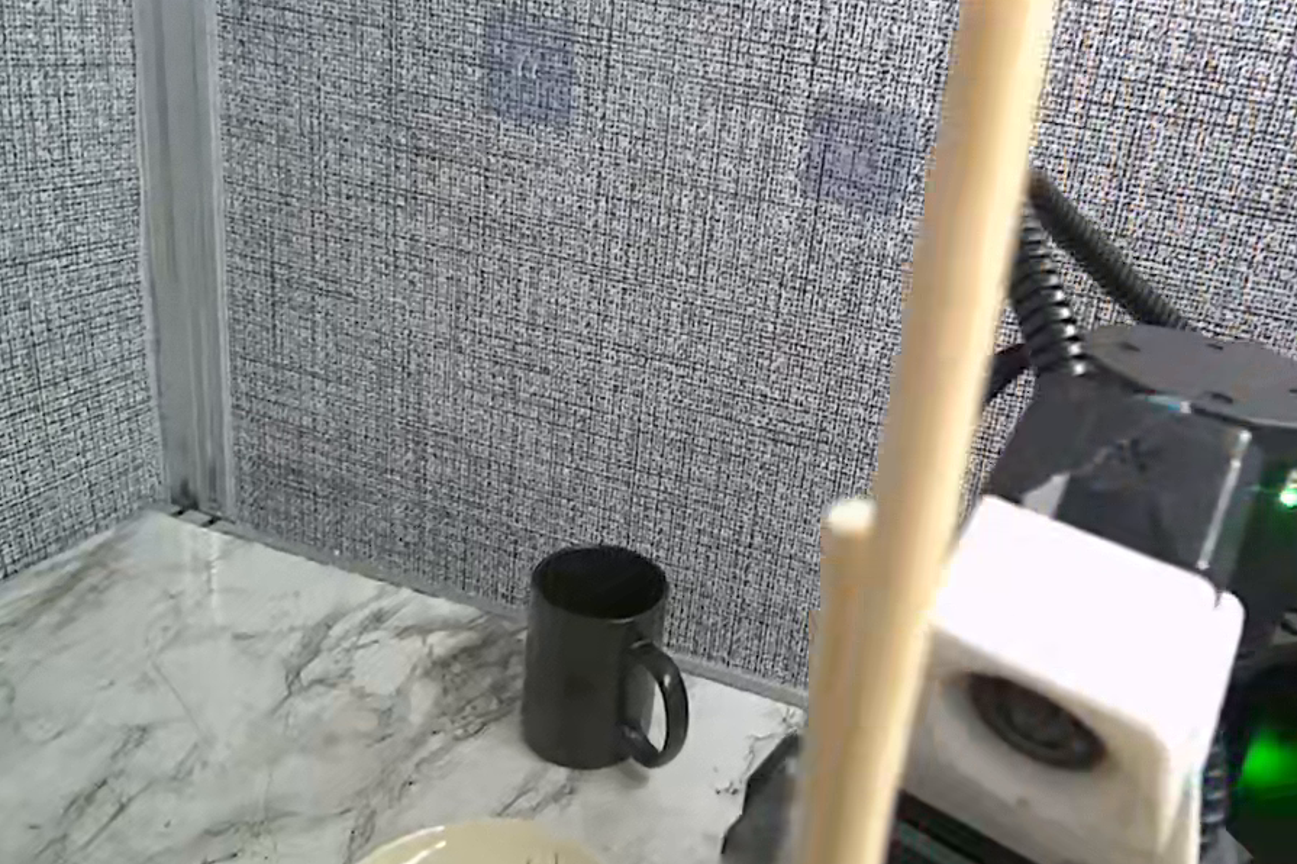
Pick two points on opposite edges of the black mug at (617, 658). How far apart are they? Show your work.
True size ≈ 8.2 cm
Edges: (525, 658), (668, 658)
Size in pixels = 668 − 525 = 143 px
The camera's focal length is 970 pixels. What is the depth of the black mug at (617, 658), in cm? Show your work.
Depth = focal length × true size / size in pixels = 970 × 8.2 / 143 = 55.6 cm
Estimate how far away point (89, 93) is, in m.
0.661
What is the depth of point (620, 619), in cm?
53.9
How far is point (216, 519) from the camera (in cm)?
77.8
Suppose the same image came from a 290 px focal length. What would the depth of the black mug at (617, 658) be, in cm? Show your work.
Depth = focal length × true size / size in pixels = 290 × 8.2 / 143 = 16.6 cm
